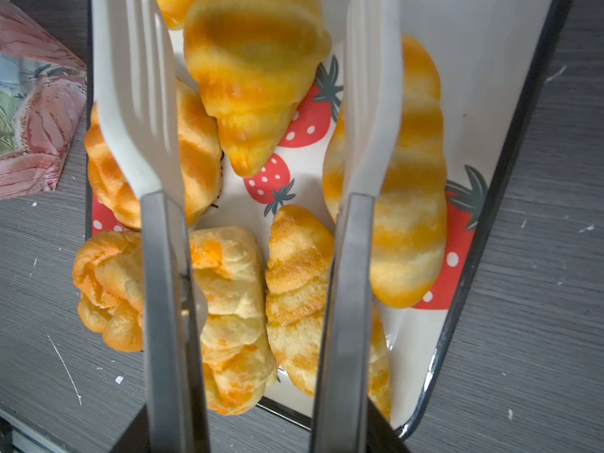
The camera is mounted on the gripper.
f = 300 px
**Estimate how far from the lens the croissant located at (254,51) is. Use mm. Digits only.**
136

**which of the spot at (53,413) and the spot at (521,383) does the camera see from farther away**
spot at (53,413)

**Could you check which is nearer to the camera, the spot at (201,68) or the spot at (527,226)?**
spot at (201,68)

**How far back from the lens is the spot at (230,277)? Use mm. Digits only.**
171

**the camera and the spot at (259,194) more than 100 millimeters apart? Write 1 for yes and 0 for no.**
1

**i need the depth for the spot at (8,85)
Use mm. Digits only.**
157

